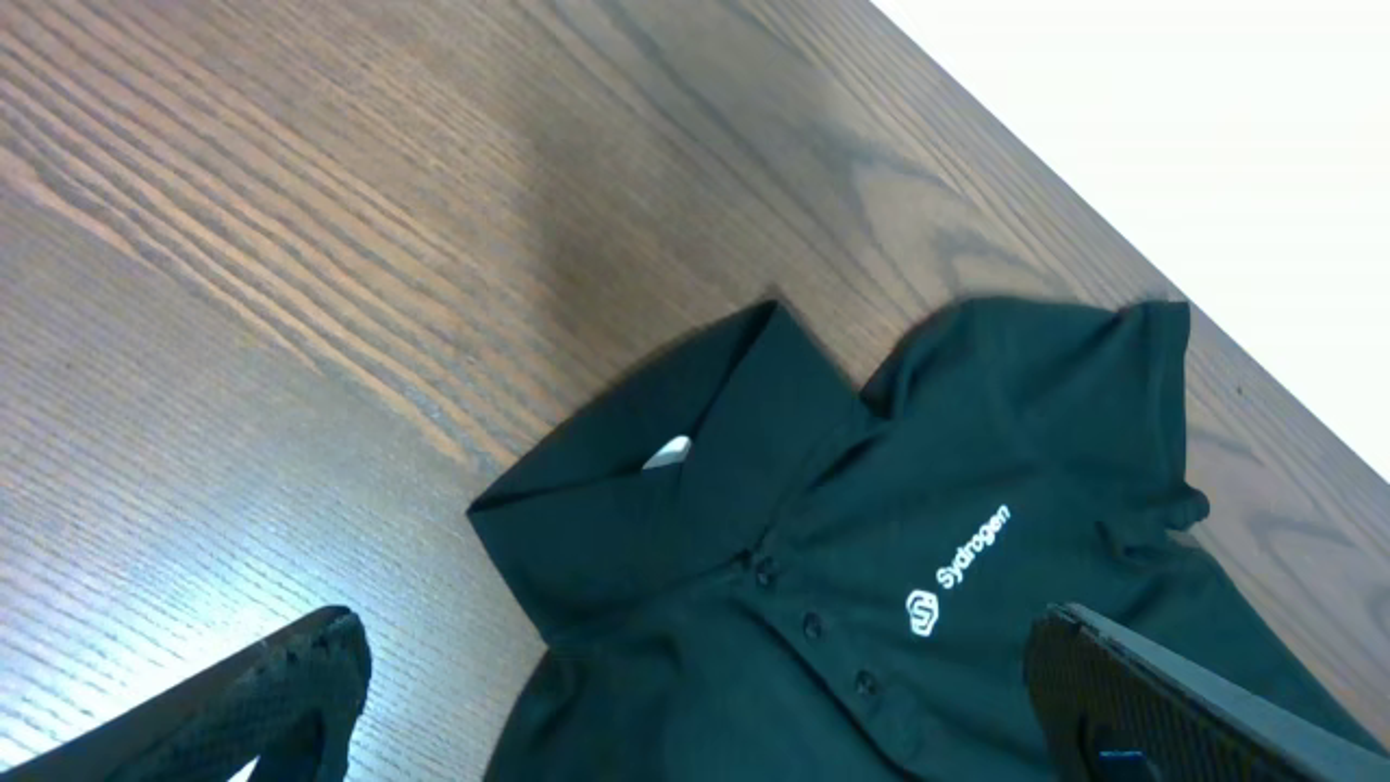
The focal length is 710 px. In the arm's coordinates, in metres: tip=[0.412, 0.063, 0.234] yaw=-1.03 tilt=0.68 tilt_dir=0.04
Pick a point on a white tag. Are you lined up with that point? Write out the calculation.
White tag: at (674, 452)
Going straight down, the gripper lands at: (505, 529)
Error right in the picture ≈ 0.080 m
Error up in the picture ≈ 0.037 m
Picture right, in the arm's axes = (cos(yaw), sin(yaw)) = (cos(-1.03), sin(-1.03)) = (0.515, -0.857)
Picture up, in the arm's axes = (-sin(yaw), cos(yaw)) = (0.857, 0.515)
Move = error right × picture right + error up × picture up = 0.080 × (0.515, -0.857) + 0.037 × (0.857, 0.515) = (0.073, -0.050) m
Goal = tip + move = (0.412, 0.063) + (0.073, -0.050) = (0.485, 0.013) m
Distance to move = √(0.073² + (-0.050)²) = 0.088 m
Lined up (within 0.02 m)? 0.088 ≥ 0.02, so no
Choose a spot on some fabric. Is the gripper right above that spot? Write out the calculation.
Fabric: at (785, 589)
Going straight down, the gripper lands at: (505, 529)
Error right in the picture ≈ 0.138 m
Error up in the picture ≈ -0.032 m
Picture right, in the arm's axes = (cos(yaw), sin(yaw)) = (cos(-1.03), sin(-1.03)) = (0.515, -0.857)
Picture up, in the arm's axes = (-sin(yaw), cos(yaw)) = (0.857, 0.515)
Move = error right × picture right + error up × picture up = 0.138 × (0.515, -0.857) + (-0.032) × (0.857, 0.515) = (0.044, -0.135) m
Goal = tip + move = (0.412, 0.063) + (0.044, -0.135) = (0.456, -0.072) m
Distance to move = √(0.044² + (-0.135)²) = 0.142 m
Lined up (within 0.02 m)? 0.142 ≥ 0.02, so no
